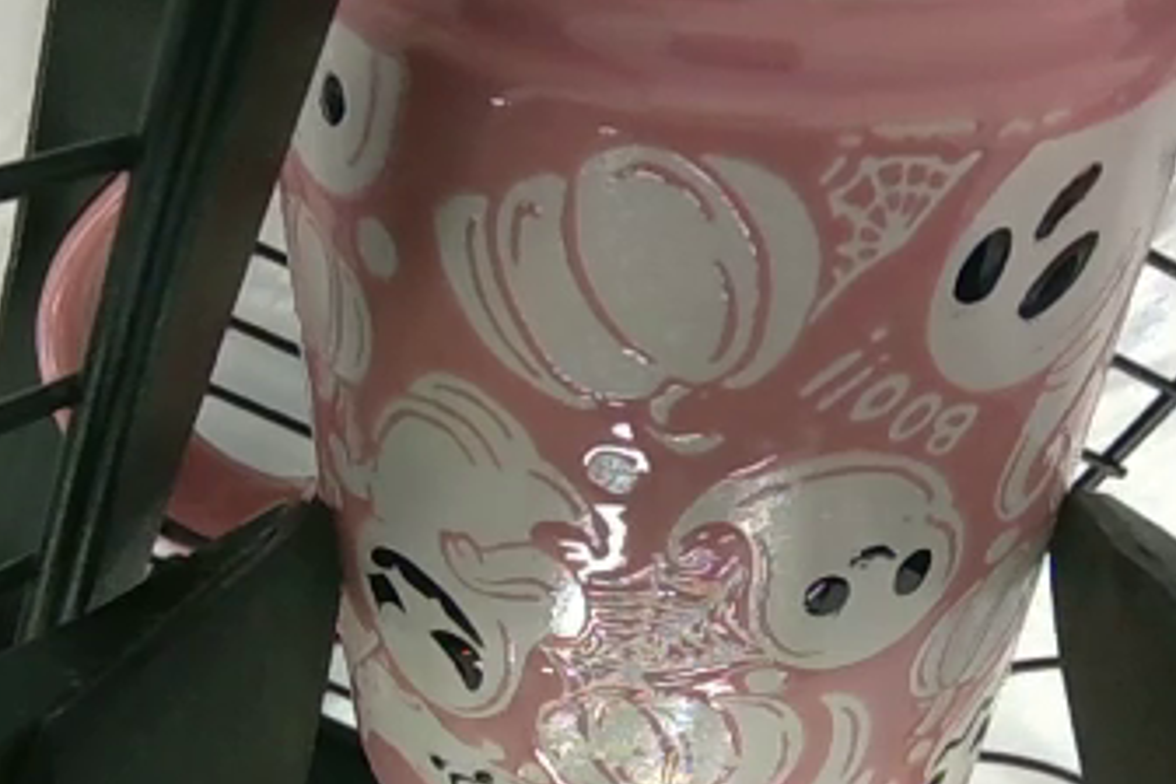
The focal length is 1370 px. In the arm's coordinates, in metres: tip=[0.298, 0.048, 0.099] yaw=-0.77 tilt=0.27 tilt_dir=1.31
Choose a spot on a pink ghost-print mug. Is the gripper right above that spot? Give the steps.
Pink ghost-print mug: pixel (736, 215)
Where the gripper would land: (691, 531)
Offset right in the image ≈ 0.008 m
Offset up in the image ≈ 0.058 m
Image right, in the arm's axes = (cos(yaw), sin(yaw)) = (cos(-0.77), sin(-0.77)) = (0.718, -0.696)
Image up, in the arm's axes = (-sin(yaw), cos(yaw)) = (0.696, 0.718)
Move = offset right × image right + offset up × image up = 0.008 × (0.718, -0.696) + 0.058 × (0.696, 0.718) = (0.046, 0.036) m
New position = tip + move = (0.298, 0.048) + (0.046, 0.036) = (0.344, 0.084) m
Length of the move = √(0.046² + 0.036²) = 0.058 m
Lined up (within 0.02 m)? 0.058 ≥ 0.02, so no
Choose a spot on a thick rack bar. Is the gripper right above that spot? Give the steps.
Thick rack bar: pixel (246, 40)
Where the gripper would land: (691, 531)
Offset right in the image ≈ -0.017 m
Offset up in the image ≈ 0.075 m
Image right, in the arm's axes = (cos(yaw), sin(yaw)) = (cos(-0.77), sin(-0.77)) = (0.718, -0.696)
Image up, in the arm's axes = (-sin(yaw), cos(yaw)) = (0.696, 0.718)
Move = offset right × image right + offset up × image up = -0.017 × (0.718, -0.696) + 0.075 × (0.696, 0.718) = (0.040, 0.066) m
New position = tip + move = (0.298, 0.048) + (0.040, 0.066) = (0.338, 0.114) m
Length of the move = √(0.040² + 0.066²) = 0.077 m
Lined up (within 0.02 m)? 0.077 ≥ 0.02, so no
